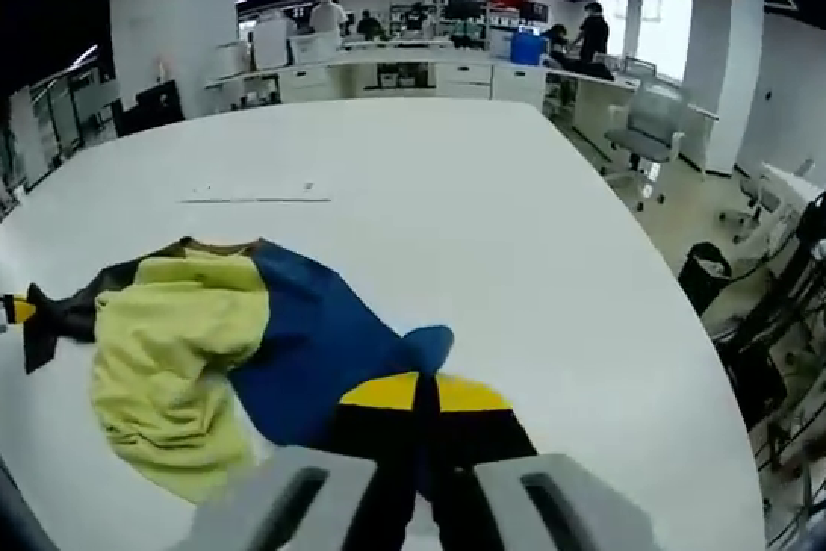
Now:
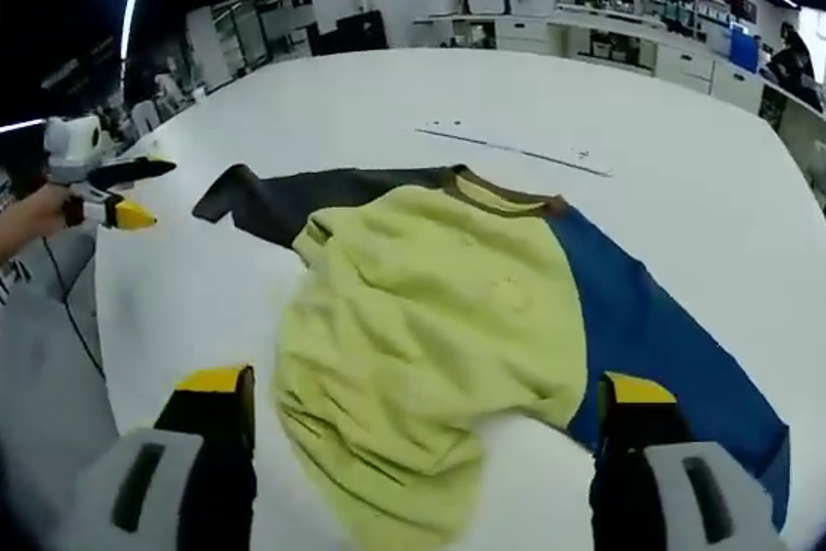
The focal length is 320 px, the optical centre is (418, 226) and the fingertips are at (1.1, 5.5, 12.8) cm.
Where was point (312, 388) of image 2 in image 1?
[120, 413]
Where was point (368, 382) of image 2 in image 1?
[145, 397]
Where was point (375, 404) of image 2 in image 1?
[153, 409]
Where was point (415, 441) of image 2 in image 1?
[181, 420]
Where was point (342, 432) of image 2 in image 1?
[146, 435]
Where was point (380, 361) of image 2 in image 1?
[144, 380]
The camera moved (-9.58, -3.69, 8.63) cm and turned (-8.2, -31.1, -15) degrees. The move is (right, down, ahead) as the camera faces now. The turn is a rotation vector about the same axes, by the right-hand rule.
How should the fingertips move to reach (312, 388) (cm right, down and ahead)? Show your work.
Same point in image 1: (120, 413)
Lens distortion: too large to triangulate
Estimated depth ≈ 18.5 cm
Right of the camera ≈ -7.1 cm
Down from the camera ≈ 10.8 cm
Offset = (right, down, depth) − fingertips = (-7.1, 10.8, 18.5) − (1.1, 5.5, 12.8) = (-8.2, 5.3, 5.7) cm
Is that point where the fingertips would close? no
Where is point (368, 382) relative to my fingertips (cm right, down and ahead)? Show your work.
Same point in image 1: (145, 397)
Lens distortion: too large to triangulate
Estimated depth ≈ 18.6 cm
Right of the camera ≈ -3.2 cm
Down from the camera ≈ 10.0 cm
Offset = (right, down, depth) − fingertips = (-3.2, 10.0, 18.6) − (1.1, 5.5, 12.8) = (-4.3, 4.5, 5.8) cm
Is that point where the fingertips would close? no
